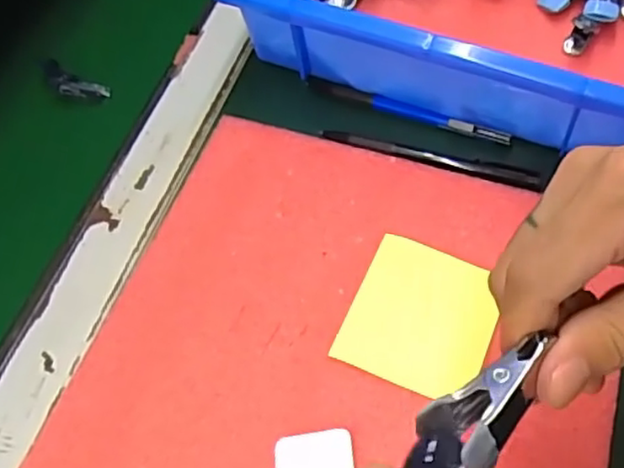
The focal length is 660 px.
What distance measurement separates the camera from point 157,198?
42.1 cm

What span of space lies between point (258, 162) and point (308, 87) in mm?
68

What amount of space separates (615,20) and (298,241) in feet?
0.838

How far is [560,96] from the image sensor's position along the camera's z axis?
333 millimetres

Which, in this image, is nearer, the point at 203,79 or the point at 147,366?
the point at 147,366

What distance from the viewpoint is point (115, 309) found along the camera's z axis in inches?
14.87

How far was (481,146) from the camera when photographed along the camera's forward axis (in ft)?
1.317

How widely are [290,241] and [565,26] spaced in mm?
237

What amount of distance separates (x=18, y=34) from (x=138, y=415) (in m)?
0.421

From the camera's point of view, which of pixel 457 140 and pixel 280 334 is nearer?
pixel 280 334

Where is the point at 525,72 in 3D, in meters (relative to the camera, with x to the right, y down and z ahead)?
(0.114, -0.087, 0.334)

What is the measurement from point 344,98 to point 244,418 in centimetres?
20.9

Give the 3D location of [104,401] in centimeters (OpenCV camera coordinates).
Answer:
(-10.0, 8.1, 35.6)

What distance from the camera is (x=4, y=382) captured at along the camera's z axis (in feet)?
1.240

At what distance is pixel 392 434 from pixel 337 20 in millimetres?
223

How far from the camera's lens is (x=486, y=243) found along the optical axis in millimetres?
365

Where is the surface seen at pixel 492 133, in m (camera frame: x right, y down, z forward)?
(0.114, -0.064, 0.400)

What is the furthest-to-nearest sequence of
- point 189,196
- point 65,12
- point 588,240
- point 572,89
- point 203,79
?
1. point 65,12
2. point 203,79
3. point 189,196
4. point 572,89
5. point 588,240

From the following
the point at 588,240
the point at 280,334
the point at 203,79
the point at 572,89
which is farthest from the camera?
the point at 203,79

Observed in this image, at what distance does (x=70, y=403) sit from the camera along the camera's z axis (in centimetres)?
36.0

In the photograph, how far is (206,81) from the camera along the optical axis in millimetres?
455

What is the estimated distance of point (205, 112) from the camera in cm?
44.4

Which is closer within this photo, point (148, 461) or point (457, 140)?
point (148, 461)
